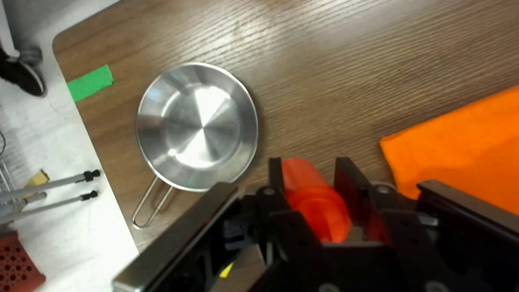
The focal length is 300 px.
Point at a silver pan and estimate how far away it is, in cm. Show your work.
Position in the image: (198, 127)
Edge pixels: (138, 144), (256, 149)
Size in pixels = sqrt((256 - 138)**2 + (149 - 144)**2) = 118 px
Actual size ~ 13.4 cm
Distance from the camera = focal length * actual size / size in pixels = 300 * 13.4 / 118 = 34.1 cm
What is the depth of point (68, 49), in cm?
35.6
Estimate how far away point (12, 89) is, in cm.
117.8
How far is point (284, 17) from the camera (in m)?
0.31
